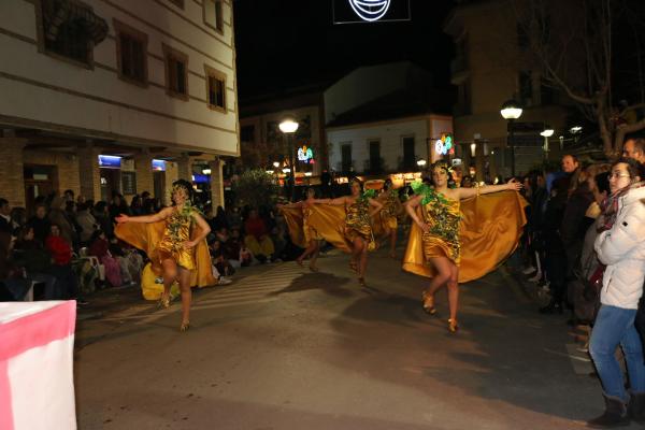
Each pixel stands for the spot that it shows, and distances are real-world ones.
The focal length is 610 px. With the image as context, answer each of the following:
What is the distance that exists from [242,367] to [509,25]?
24.3 m

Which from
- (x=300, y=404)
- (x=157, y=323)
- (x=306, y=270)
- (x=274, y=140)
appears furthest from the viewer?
(x=274, y=140)

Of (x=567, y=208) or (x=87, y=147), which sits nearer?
(x=567, y=208)

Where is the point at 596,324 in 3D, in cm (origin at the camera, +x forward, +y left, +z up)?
(446, -201, -80)

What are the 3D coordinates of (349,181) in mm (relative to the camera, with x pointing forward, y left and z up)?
(12211, -550, 679)

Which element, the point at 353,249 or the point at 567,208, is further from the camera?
the point at 353,249

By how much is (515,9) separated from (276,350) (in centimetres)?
1503

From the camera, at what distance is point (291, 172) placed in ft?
65.7

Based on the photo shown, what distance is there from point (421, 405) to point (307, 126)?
161 ft

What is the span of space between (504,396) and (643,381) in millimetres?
1104

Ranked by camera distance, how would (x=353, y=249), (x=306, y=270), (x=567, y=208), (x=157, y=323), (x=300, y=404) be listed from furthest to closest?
(x=306, y=270) > (x=353, y=249) > (x=157, y=323) > (x=567, y=208) > (x=300, y=404)

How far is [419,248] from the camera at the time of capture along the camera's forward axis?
8516 mm

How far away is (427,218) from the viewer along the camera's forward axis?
26.2 ft

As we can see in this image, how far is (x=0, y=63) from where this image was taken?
12.1 m

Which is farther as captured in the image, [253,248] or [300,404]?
[253,248]

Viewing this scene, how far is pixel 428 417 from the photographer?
15.5ft

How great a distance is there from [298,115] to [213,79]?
30808mm

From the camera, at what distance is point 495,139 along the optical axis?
38875 mm

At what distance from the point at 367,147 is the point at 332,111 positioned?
4.62m

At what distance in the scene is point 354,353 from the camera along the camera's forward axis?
6621 mm

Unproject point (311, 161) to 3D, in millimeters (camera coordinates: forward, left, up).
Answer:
(48219, 894, 4212)

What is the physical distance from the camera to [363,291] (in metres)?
10.5

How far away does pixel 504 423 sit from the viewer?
4.59 meters
